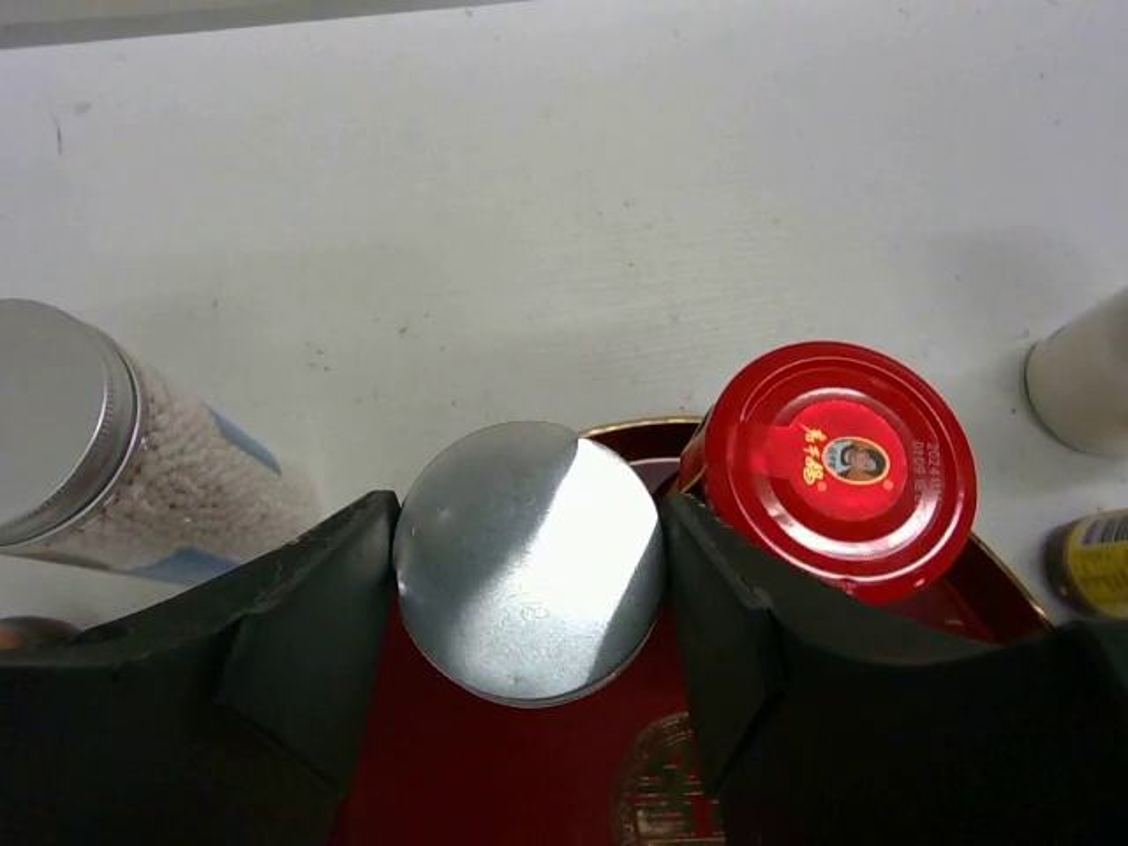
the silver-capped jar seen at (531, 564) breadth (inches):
2.2
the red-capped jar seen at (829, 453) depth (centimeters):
16.4
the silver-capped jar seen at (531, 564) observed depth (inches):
5.5
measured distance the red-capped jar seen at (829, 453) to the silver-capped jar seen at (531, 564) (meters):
0.078
